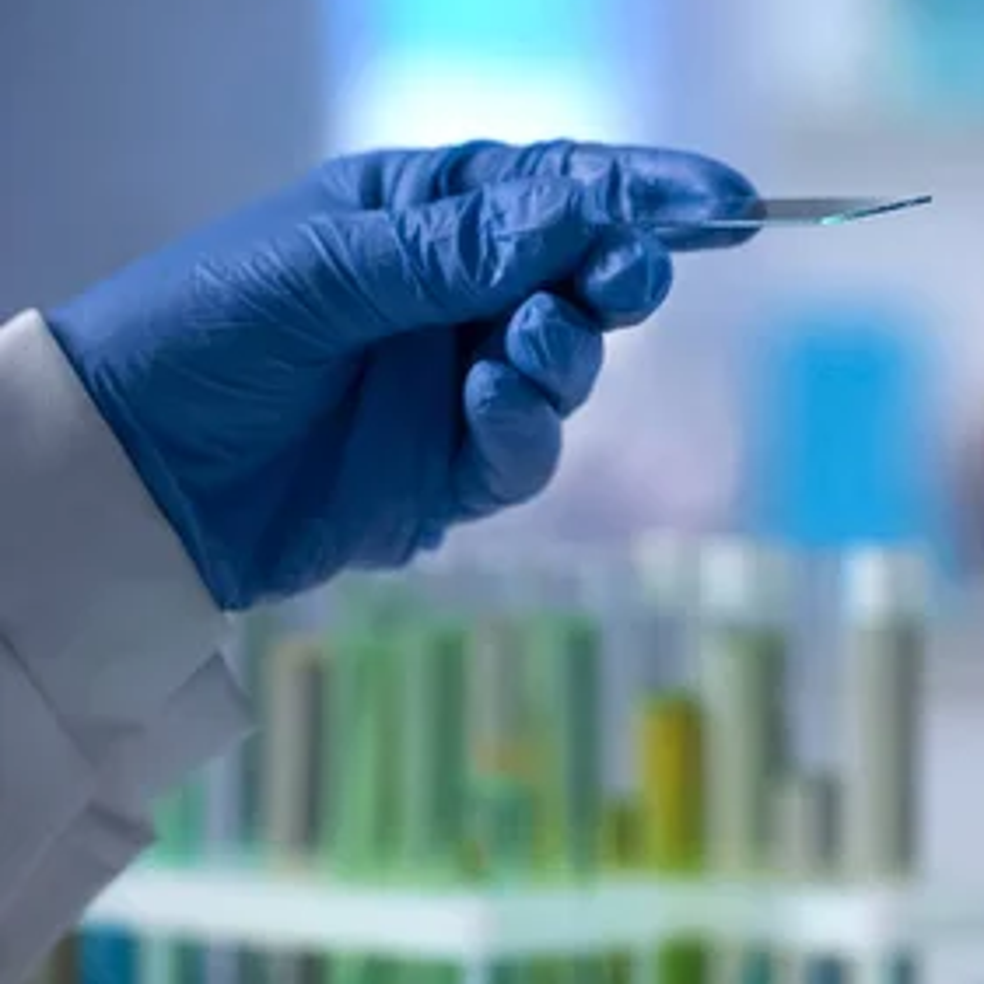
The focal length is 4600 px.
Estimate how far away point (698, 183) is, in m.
0.91
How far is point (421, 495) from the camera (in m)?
1.00
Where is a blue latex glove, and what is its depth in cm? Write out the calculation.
Pixel: (379, 348)
Edge pixels: (134, 460), (744, 180)
Size in pixels = √((744 − 134)² + (460 − 180)²) = 671 px
Actual size ≈ 13.9 cm
Depth = focal length × actual size ÷ size in pixels = 4600 × 13.9 ÷ 671 = 95.3 cm
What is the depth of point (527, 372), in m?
0.94
